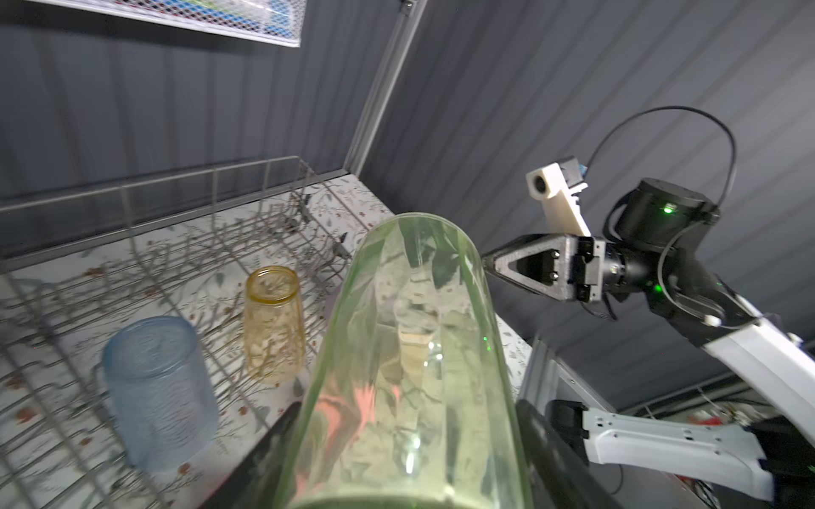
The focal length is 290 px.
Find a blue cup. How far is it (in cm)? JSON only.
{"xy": [159, 386], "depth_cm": 24.3}
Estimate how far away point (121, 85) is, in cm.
36.8
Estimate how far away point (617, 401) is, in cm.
75.2
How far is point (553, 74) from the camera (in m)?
0.57
